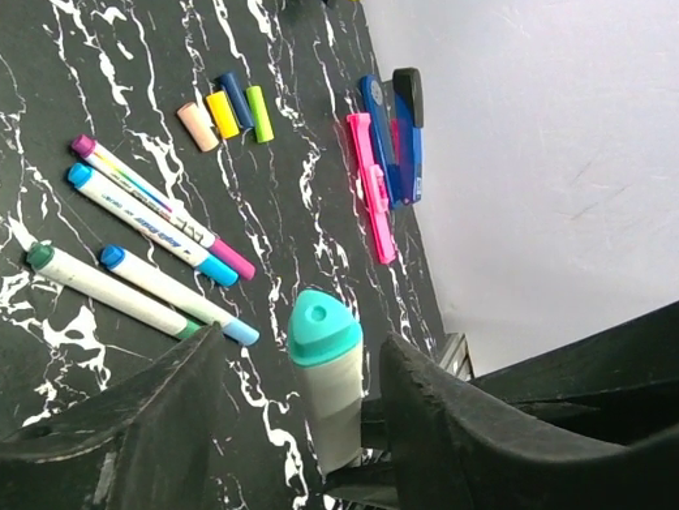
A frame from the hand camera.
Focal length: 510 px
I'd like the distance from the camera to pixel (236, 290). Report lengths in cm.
about 34.4 cm
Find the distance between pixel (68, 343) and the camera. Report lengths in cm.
about 23.3 cm
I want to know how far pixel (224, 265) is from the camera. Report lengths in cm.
about 32.3 cm
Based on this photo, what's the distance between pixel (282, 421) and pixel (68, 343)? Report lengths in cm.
about 17.8 cm
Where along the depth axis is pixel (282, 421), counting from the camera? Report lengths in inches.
about 14.4 in
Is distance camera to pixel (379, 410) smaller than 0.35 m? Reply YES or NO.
YES
